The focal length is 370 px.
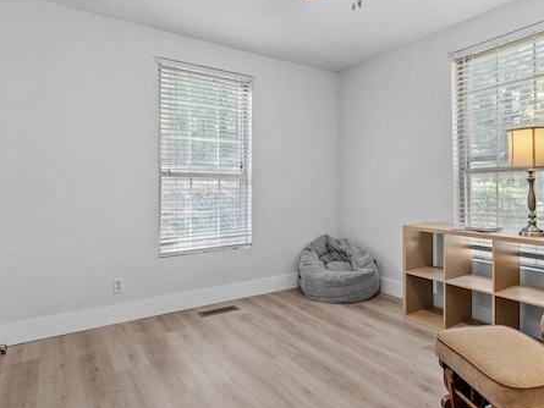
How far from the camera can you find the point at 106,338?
9.75ft

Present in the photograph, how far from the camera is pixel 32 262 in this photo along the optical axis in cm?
299

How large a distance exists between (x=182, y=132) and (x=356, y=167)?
1935 millimetres

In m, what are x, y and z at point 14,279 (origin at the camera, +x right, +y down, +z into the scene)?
(-1.85, 0.54, 2.94)

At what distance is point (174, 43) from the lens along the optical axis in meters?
3.49

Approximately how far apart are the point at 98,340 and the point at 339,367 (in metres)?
1.81

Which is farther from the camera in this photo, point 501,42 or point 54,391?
point 501,42

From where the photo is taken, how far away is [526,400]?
1231mm

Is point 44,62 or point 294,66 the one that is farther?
point 294,66

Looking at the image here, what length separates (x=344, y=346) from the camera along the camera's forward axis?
264cm

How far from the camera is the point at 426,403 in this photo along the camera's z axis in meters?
1.89

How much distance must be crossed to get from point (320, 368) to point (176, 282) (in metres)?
1.74

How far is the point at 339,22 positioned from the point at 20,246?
3038 millimetres

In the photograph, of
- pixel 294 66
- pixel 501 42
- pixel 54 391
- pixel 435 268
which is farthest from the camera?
pixel 294 66

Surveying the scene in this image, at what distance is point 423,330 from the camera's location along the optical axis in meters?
2.86

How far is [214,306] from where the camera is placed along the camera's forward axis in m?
3.67

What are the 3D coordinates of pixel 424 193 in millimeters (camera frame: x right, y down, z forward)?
(1444, -97, 3390)

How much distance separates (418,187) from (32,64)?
332 centimetres

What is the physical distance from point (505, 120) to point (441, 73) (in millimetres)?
729

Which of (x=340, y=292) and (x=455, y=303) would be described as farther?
(x=340, y=292)

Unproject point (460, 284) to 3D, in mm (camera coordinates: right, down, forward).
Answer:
(1434, 609, 2723)

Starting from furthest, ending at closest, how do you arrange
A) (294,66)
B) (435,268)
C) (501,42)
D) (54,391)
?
(294,66) → (435,268) → (501,42) → (54,391)

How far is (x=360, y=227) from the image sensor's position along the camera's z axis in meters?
4.22
